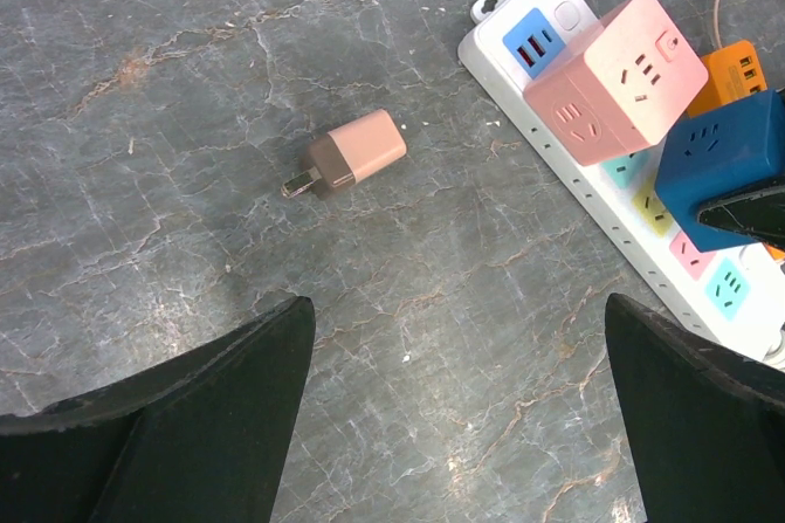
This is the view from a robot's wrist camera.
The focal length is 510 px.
Scanning the photo from top to bottom, do you reach the white power strip after the pink cube at (615, 89)?
Answer: Yes
In standard image coordinates, where y grows downward, which of the pink cube at (615, 89) or the white power strip has the smaller y value?
Answer: The pink cube
If each half of the frame held a separate inventory, which half's inventory, left or right, would contain the pink cube at (615, 89)?
Answer: Right
To keep the white power strip in the shot while discarding one half, left or right, which half goes?
Answer: Left
